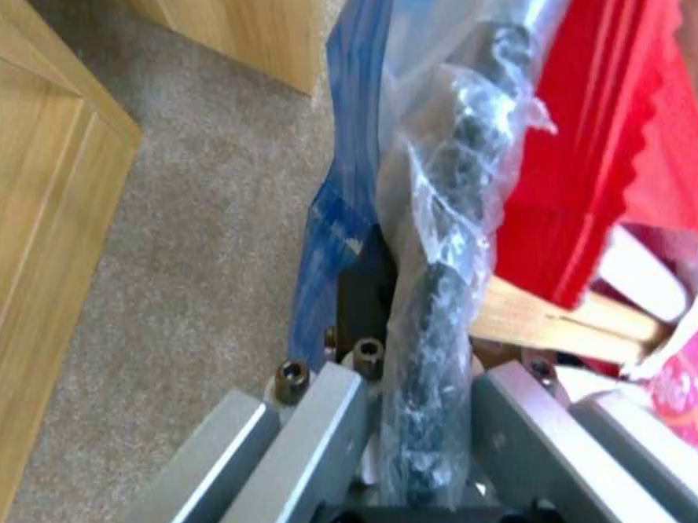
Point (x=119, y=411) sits 381 mm from the camera.
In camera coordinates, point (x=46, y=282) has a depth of 330 mm.
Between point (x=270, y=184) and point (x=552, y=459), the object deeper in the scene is point (x=270, y=184).
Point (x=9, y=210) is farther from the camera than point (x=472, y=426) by 206 mm.
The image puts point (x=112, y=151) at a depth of 369 mm.
